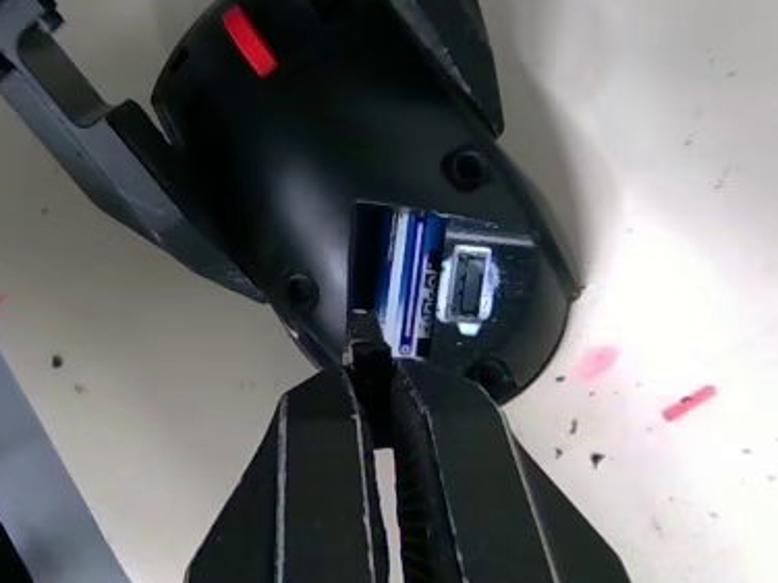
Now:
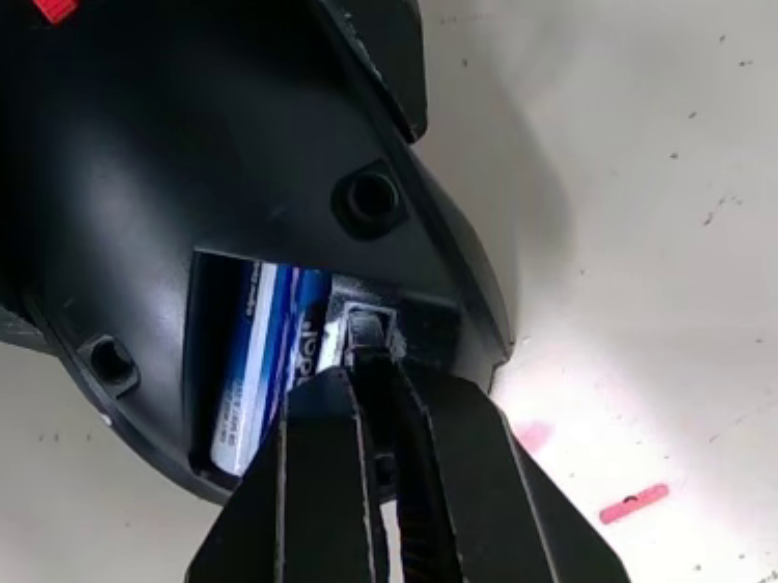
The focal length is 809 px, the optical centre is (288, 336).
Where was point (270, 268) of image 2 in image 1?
[403, 220]
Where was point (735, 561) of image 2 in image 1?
[776, 443]
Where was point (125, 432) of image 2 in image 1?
[307, 344]
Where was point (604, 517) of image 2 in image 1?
[667, 415]
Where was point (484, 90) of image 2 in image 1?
[547, 110]
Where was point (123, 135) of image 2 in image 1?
[308, 146]
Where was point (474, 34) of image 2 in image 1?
[536, 73]
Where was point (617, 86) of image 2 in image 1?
[640, 97]
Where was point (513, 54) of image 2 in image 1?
[565, 84]
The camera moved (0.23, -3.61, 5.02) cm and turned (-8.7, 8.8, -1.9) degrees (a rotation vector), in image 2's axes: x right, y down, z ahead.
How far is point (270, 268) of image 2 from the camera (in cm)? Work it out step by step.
In image 1: (403, 220)
Lens distortion: small
With the camera's turn undone = (403, 220) rotated by (8.7, -8.8, 1.9) degrees = (285, 95)
Disparity in y = 95 - 268 = -173 px
Pixels from centre = 95 - 336 = -241 px
Depth = (focal length * move down - pixels from centre * move ahead) / disparity = (809 * (-3.61) - (-241) * 5.02) / (-173) = (-2920.49 - (-1209.82)) / (-173) = -1710.67 / (-173) = 9.9 cm
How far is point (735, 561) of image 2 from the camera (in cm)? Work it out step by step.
In image 1: (776, 443)
Lens distortion: too large to triangulate
Estimated depth ≈ 12.4 cm
